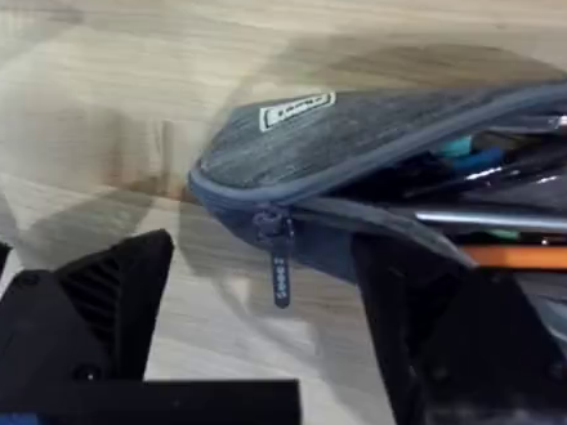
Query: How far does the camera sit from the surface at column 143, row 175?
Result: About 28.1 centimetres.
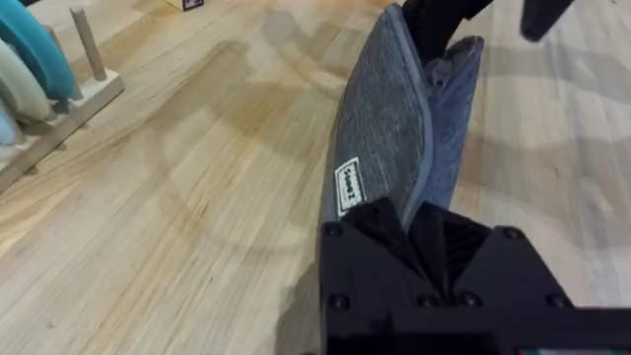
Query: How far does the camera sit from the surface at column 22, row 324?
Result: About 18.6 centimetres.
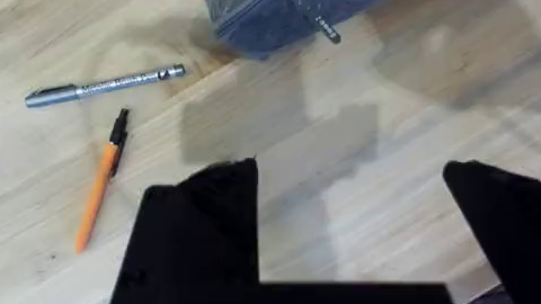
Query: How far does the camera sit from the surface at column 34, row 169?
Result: About 37.7 centimetres.
